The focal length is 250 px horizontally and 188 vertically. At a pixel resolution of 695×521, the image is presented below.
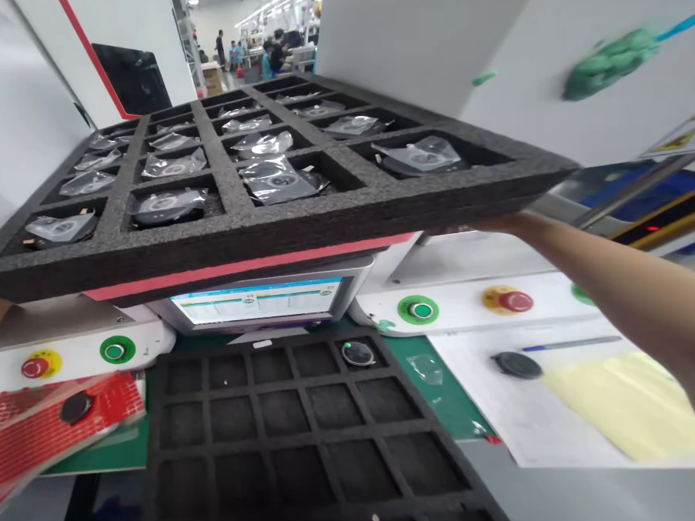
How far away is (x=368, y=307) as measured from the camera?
447 mm

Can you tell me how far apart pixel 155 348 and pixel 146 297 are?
0.210 metres

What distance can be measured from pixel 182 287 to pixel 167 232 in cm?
14.7

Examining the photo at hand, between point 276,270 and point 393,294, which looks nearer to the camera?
point 276,270

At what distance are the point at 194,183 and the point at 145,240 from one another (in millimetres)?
74

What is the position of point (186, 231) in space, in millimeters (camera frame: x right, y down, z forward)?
(-71, -18, 99)

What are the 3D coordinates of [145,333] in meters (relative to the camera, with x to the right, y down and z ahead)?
(-0.306, 0.164, 0.314)

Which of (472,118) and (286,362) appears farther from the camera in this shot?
(286,362)

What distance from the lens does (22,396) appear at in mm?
219

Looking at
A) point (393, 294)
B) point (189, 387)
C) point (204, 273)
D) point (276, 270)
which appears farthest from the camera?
point (393, 294)

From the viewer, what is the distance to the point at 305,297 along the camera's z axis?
35.7 cm

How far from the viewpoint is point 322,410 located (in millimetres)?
360

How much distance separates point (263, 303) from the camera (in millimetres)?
336

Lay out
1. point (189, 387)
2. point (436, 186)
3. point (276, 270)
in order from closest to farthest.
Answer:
point (436, 186)
point (276, 270)
point (189, 387)

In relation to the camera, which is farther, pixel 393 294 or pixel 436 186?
pixel 393 294

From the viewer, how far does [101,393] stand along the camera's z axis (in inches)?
10.39

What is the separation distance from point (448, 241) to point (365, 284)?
0.622 ft

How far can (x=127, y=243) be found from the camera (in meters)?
0.088

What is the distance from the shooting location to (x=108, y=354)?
0.911 feet

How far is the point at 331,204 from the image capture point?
4.96 inches

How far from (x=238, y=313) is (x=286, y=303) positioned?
2.98 inches

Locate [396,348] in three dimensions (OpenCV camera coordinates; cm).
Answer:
(6.8, 18.8, 47.9)

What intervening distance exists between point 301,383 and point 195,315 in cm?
19.5
